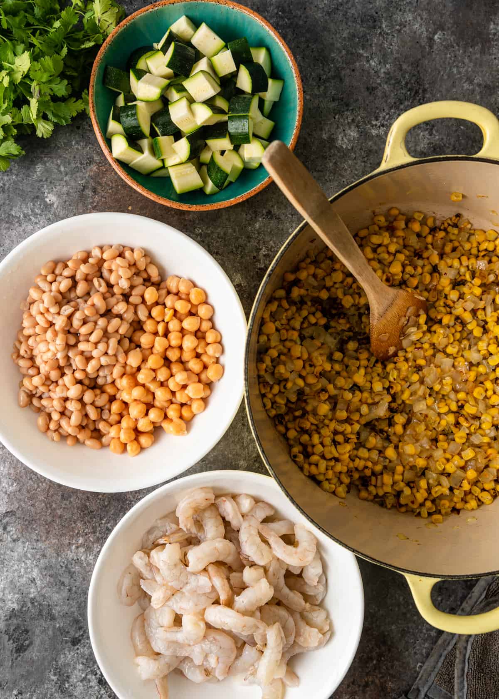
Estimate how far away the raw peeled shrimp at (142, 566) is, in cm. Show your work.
Endpoints: (138, 551), (148, 579)
Real span ≈ 2.2 cm
Span in the image = √((148 − 138)² + (579 − 551)²) = 30 px
Focal length ≈ 760 px
Distance from the camera = focal length × real span ÷ span in the image = 760 × 2.2 ÷ 30 = 55.7 cm
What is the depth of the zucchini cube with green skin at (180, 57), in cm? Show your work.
Endpoints: (186, 45), (174, 73)
Real span ≈ 2.2 cm
Span in the image = √((186 − 174)² + (73 − 45)²) = 30 px
Distance from the camera = focal length × real span ÷ span in the image = 760 × 2.2 ÷ 30 = 55.7 cm
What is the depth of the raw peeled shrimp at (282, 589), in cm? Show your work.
Endpoints: (273, 556), (303, 610)
Real span ≈ 4.5 cm
Span in the image = √((303 − 273)² + (610 − 556)²) = 62 px
Distance from the camera = focal length × real span ÷ span in the image = 760 × 4.5 ÷ 62 = 55.2 cm
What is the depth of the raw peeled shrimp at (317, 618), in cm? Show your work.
Endpoints: (311, 606), (325, 633)
Real span ≈ 2.2 cm
Span in the image = √((325 − 311)² + (633 − 606)²) = 30 px
Distance from the camera = focal length × real span ÷ span in the image = 760 × 2.2 ÷ 30 = 55.7 cm
